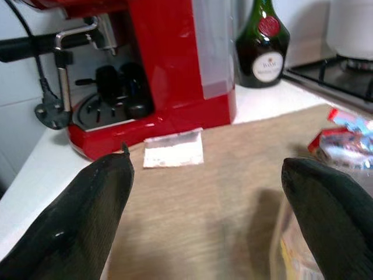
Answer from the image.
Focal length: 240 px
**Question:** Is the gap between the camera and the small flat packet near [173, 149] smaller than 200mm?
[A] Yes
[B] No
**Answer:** B

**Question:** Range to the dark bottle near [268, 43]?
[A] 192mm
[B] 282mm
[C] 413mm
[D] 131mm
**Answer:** C

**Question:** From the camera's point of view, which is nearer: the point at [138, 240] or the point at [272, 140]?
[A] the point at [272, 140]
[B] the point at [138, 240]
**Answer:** B

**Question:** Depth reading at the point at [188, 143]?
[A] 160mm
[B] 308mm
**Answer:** B

